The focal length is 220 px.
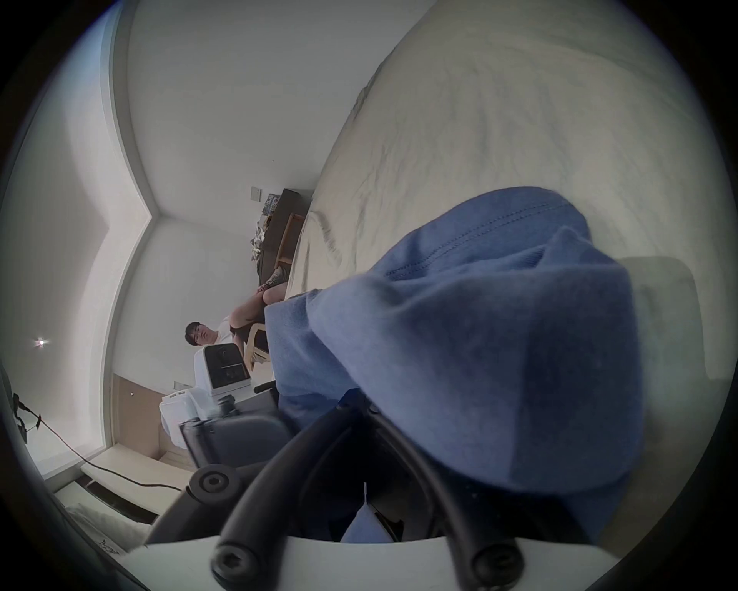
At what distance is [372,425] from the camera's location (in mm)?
77

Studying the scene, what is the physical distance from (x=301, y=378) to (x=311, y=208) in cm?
115.8

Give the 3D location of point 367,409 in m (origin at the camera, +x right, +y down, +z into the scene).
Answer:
(-0.001, 0.048, 0.084)

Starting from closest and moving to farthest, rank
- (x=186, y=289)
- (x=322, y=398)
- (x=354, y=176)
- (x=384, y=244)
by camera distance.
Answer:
1. (x=322, y=398)
2. (x=384, y=244)
3. (x=354, y=176)
4. (x=186, y=289)

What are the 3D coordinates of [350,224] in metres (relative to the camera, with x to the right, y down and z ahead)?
(-0.026, -0.099, 0.291)

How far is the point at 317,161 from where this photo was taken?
136.7 centimetres

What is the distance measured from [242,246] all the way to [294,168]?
1260 mm

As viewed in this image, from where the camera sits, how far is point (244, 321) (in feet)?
4.516

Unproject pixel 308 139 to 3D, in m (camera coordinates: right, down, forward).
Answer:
(-0.406, -1.049, 1.191)

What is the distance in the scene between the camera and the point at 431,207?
13.2cm

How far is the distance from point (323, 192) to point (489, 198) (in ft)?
2.760

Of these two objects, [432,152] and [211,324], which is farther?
[211,324]

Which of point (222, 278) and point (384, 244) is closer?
point (384, 244)

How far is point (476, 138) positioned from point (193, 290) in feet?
8.607

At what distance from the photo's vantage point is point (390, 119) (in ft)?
0.866

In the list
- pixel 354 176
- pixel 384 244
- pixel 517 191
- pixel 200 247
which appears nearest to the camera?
pixel 517 191

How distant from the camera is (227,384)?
0.487 feet

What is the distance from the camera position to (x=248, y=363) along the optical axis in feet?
4.722

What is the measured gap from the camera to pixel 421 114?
0.173 meters

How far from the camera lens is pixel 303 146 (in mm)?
1240

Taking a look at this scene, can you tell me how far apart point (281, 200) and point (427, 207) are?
70.32 inches

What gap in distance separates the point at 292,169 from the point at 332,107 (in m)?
0.619

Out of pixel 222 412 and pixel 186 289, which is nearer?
pixel 222 412
